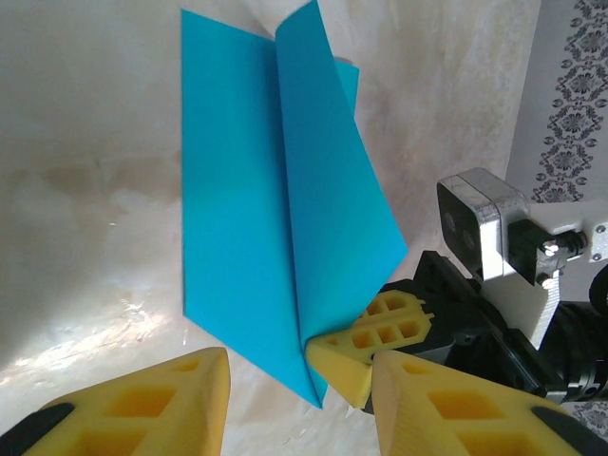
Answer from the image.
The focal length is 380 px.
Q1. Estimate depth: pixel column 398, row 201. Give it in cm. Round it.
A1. I'd estimate 26 cm.

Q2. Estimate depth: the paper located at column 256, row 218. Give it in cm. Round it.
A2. I'd estimate 15 cm.

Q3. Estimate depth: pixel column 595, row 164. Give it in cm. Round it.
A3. I'd estimate 57 cm.

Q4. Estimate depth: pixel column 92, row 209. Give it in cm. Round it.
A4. I'd estimate 10 cm.

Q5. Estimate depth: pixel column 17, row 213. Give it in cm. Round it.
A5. I'd estimate 9 cm.

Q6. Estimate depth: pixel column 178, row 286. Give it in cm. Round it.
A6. I'd estimate 13 cm.

